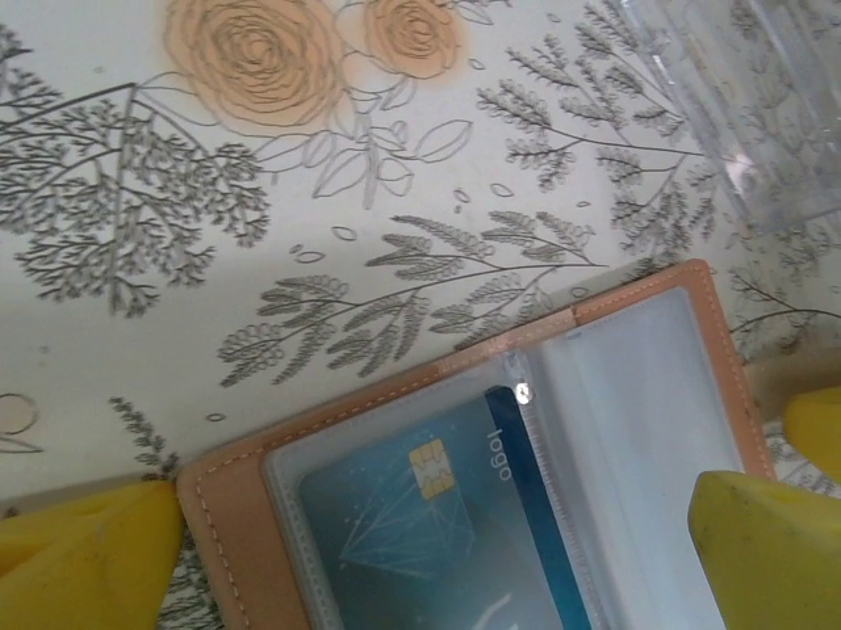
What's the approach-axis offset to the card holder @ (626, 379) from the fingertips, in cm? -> 5.5
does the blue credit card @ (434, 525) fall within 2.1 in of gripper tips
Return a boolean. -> True
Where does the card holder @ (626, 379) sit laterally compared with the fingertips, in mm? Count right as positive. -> +56
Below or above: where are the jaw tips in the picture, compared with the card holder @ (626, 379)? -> Below
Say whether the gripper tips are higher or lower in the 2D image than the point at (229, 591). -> Higher
